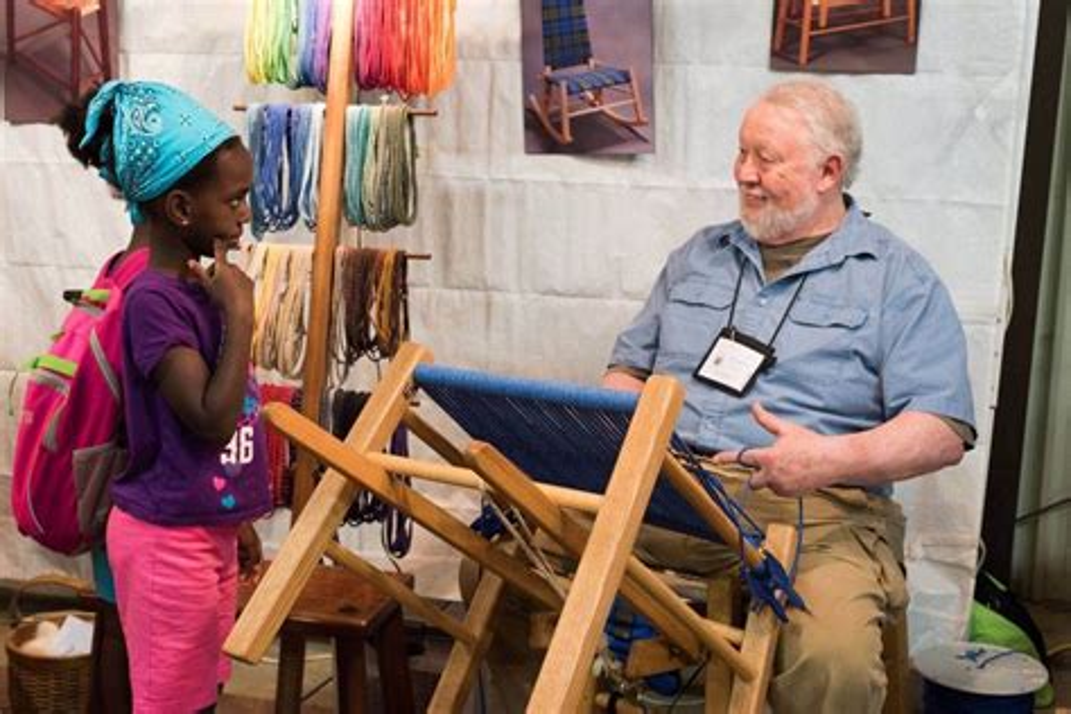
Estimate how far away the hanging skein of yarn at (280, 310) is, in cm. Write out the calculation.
Endpoints: (282, 243), (276, 374)
Physical size ≈ 26.8 cm
Size in pixels = √((282 − 276)² + (374 − 243)²) = 131 px
Focal length ≈ 1330 px
Distance from the camera = focal length × physical size / size in pixels = 1330 × 26.8 / 131 = 272.1 cm
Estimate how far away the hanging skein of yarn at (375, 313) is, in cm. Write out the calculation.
Endpoints: (349, 246), (349, 365)
Physical size ≈ 24.2 cm
Size in pixels = 365 − 246 = 119 px
Distance from the camera = focal length × physical size / size in pixels = 1330 × 24.2 / 119 = 270.5 cm
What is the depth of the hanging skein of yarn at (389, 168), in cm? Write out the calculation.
Endpoints: (386, 104), (385, 231)
Physical size ≈ 24.9 cm
Size in pixels = √((386 − 385)² + (231 − 104)²) = 127 px
Distance from the camera = focal length × physical size / size in pixels = 1330 × 24.9 / 127 = 260.8 cm
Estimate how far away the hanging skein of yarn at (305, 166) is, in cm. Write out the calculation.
Endpoints: (314, 103), (305, 227)
Physical size ≈ 24.8 cm
Size in pixels = √((314 − 305)² + (227 − 103)²) = 124 px
Distance from the camera = focal length × physical size / size in pixels = 1330 × 24.8 / 124 = 266.0 cm
